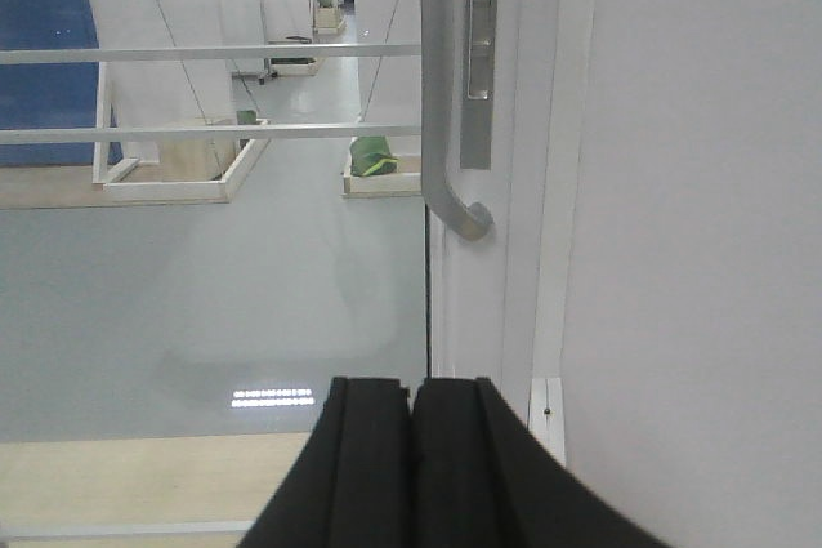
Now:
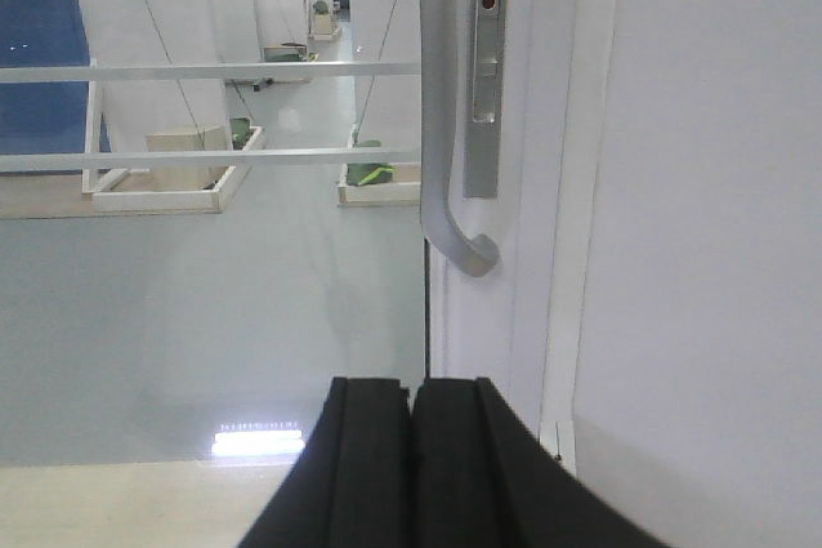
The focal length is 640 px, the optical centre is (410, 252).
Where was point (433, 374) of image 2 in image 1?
[435, 337]
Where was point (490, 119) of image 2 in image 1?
[483, 96]
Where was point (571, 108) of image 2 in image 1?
[559, 87]
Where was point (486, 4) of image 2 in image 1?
out of view
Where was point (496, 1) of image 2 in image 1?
out of view
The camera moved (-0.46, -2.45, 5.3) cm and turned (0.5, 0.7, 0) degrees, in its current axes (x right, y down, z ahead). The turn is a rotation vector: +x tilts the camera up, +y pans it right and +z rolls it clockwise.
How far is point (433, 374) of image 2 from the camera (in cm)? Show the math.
Same point in image 1: (435, 337)
Lens distortion: small
Without the rotation = (435, 337) rotated by (-0.5, -0.7, 0) degrees = (427, 343)
Shift in y = 343 − 374 = -31 px
Pixels from centre = 343 − 252 = 91 px
Depth = (focal length × move down − pixels from centre × move ahead) / shift = (640 × (-2.45) − 91 × 5.3) / (-31) = (-1568 − 482.3) / (-31) = -2050.3 / (-31) = 66.1 cm
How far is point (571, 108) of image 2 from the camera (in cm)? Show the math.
Same point in image 1: (559, 87)
Lens distortion: small
Without the rotation = (559, 87) rotated by (-0.5, -0.7, 0) degrees = (550, 93)
Shift in x = 550 − 571 = -21 px
Pixels from centre = 550 − 410 = 140 px
Depth = (focal length × move right − pixels from centre × move ahead) / shift = (640 × (-0.46) − 140 × 5.3) / (-21) = (-294.4 − 742) / (-21) = -1036.4 / (-21) = 49.4 cm
